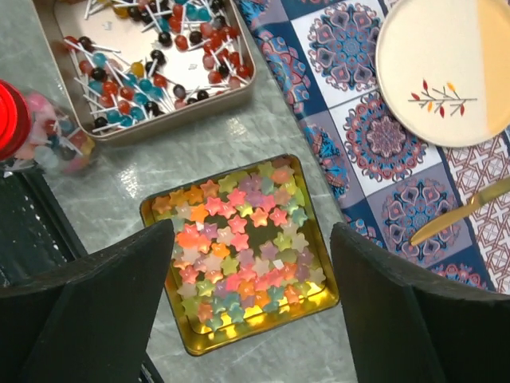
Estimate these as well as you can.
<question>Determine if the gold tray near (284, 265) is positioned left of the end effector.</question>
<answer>no</answer>
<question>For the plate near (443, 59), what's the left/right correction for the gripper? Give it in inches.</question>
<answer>right 9.2 inches</answer>
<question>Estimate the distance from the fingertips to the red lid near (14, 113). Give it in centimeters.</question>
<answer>20.1 centimeters</answer>
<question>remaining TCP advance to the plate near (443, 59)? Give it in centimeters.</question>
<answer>29.8 centimeters</answer>
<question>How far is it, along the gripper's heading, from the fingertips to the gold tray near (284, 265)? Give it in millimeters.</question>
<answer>88 millimeters</answer>
